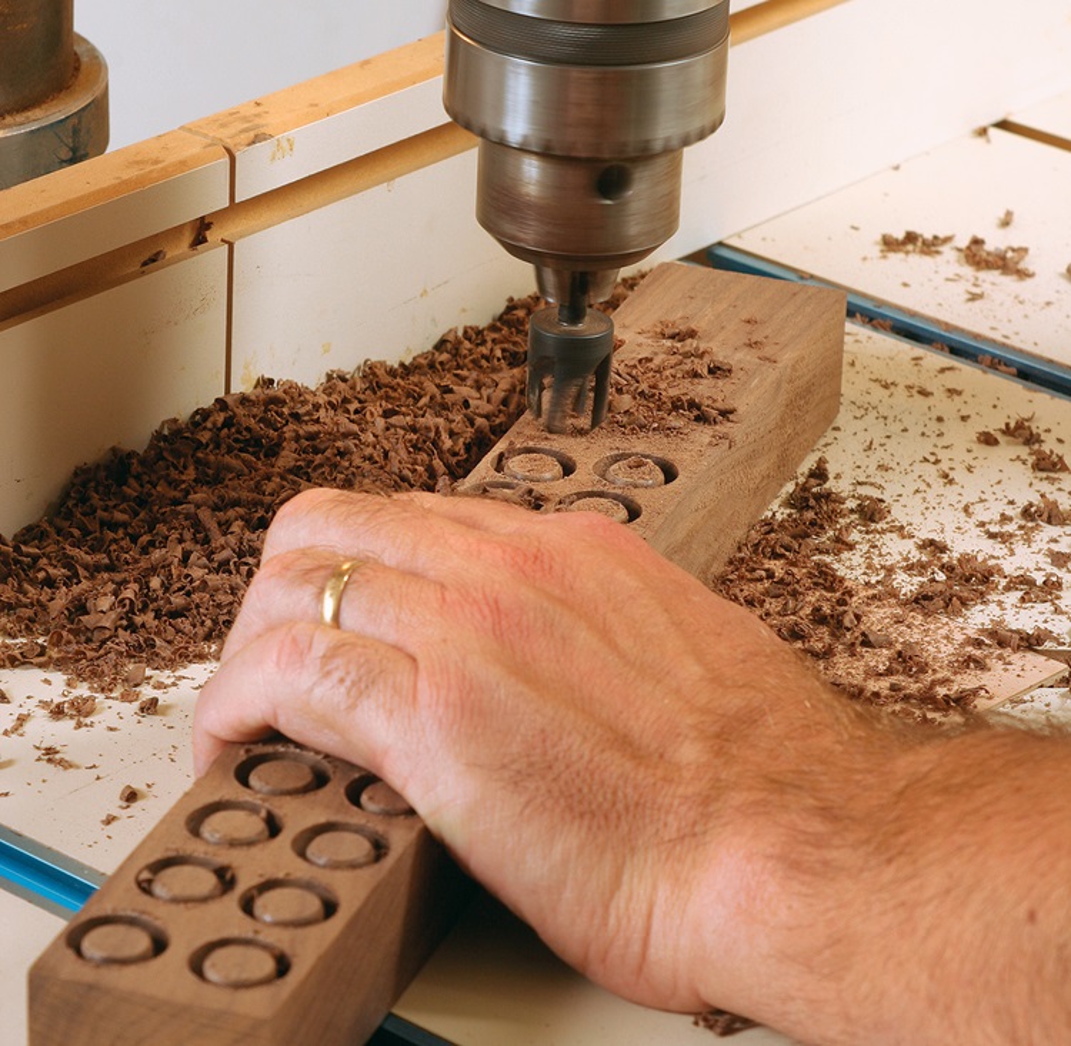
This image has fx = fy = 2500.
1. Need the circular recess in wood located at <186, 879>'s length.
2.2 cm.
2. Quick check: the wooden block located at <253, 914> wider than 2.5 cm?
Yep.
